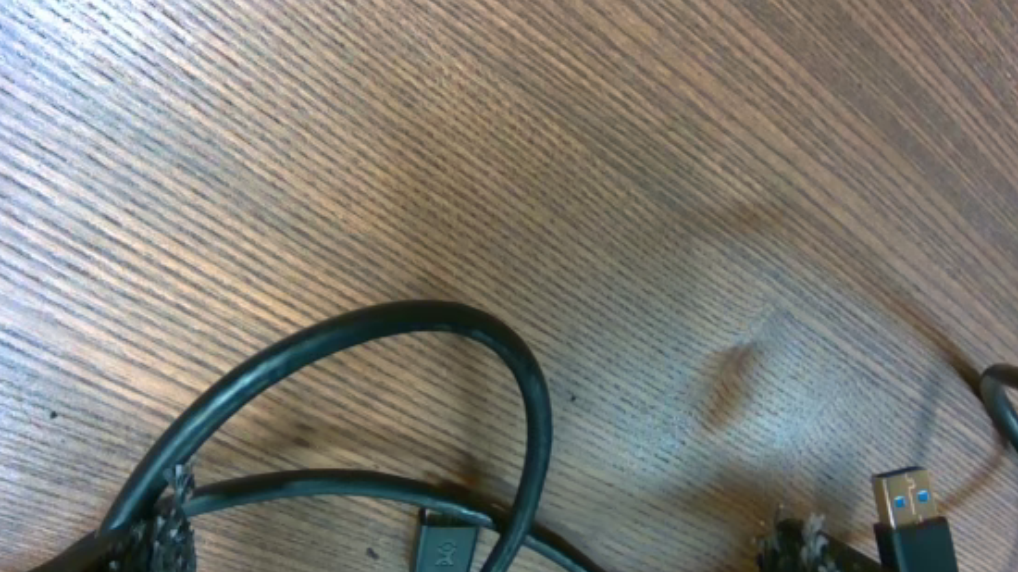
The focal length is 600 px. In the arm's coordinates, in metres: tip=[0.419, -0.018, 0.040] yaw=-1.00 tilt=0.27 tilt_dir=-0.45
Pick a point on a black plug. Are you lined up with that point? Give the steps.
Black plug: pixel (917, 550)
Where the gripper would land: (433, 406)
Offset right in the image ≈ 0.148 m
Offset up in the image ≈ -0.058 m
Image right, in the arm's axes = (cos(yaw), sin(yaw)) = (cos(-1.00), sin(-1.00)) = (0.540, -0.841)
Image up, in the arm's axes = (-sin(yaw), cos(yaw)) = (0.841, 0.540)
Move = offset right × image right + offset up × image up = 0.148 × (0.540, -0.841) + (-0.058) × (0.841, 0.540) = (0.031, -0.156) m
New position = tip + move = (0.419, -0.018) + (0.031, -0.156) = (0.450, -0.174) m
Distance to move = √(0.031² + (-0.156)²) = 0.159 m
Lined up (within 0.02 m)? 0.159 ≥ 0.02, so no
